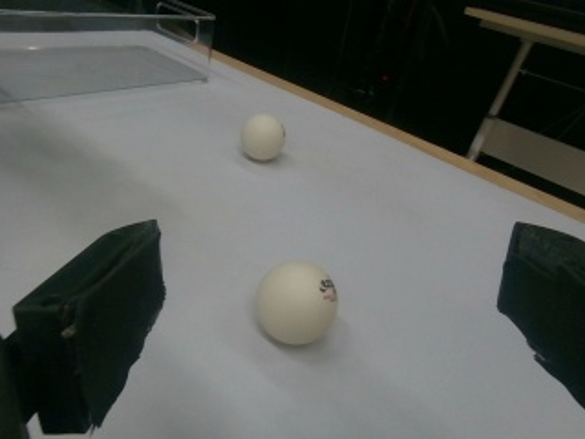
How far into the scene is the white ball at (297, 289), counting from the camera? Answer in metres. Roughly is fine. 0.18
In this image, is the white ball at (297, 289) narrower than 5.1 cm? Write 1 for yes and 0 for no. 1
